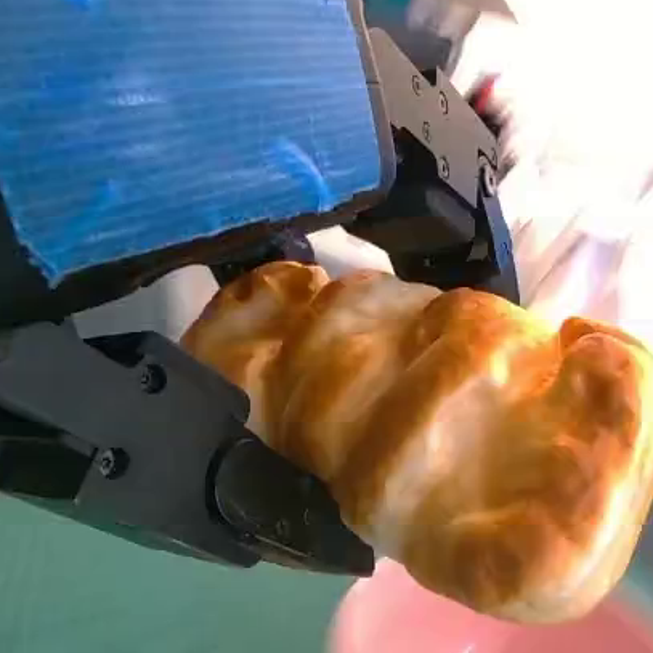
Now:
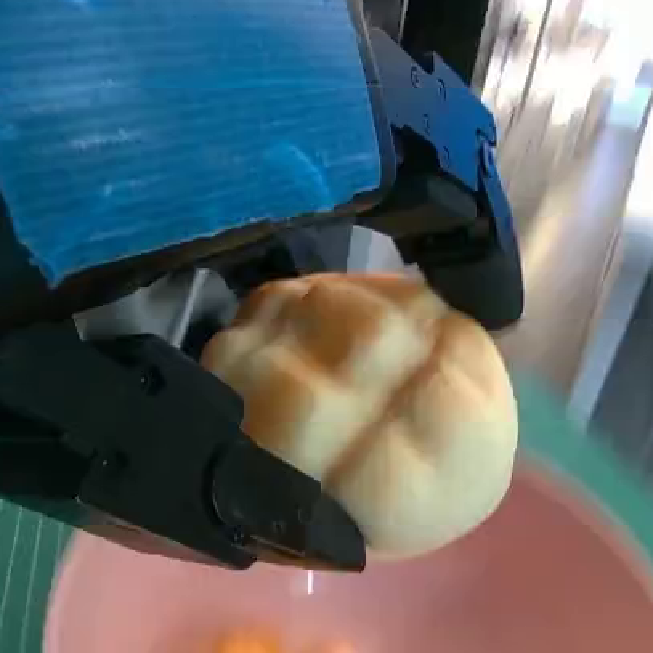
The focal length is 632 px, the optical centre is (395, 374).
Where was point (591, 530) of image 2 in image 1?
[644, 635]
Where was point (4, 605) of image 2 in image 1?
out of view
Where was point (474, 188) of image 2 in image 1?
on the gripper
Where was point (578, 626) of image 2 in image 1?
out of view
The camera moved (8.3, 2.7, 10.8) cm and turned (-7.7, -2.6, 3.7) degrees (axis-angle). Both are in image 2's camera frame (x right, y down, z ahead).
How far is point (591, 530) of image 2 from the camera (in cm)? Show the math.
Match in image 1: (644, 635)
Lens distortion: small
With the camera's turn undone = (644, 635) rotated by (7.7, 2.6, -3.7) degrees = (679, 527)
Parallax in x = 679 - 591 = 88 px
Pixels from centre = 679 - 395 = 284 px
Depth = (focal length * move right - pixels from centre * move ahead) / parallax = (632 * 8.3 - 284 * 10.8) / 88 = (5245.6 - 3067.2) / 88 = 2178.4 / 88 = 24.8 cm
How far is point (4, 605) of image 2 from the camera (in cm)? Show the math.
Match in image 1: out of view, so can't triangulate
Depth by eye: about 26.9 cm
